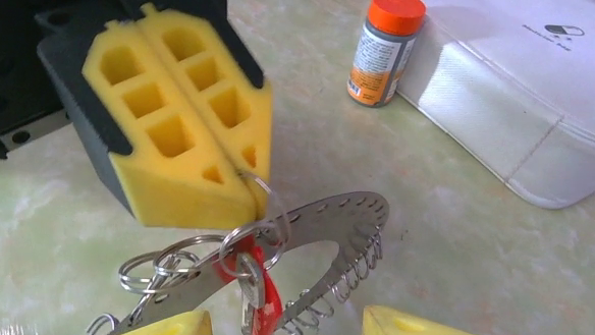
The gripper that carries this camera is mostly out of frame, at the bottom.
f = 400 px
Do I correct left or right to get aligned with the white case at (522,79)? Right
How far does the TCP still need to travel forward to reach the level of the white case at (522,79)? 10.9 inches
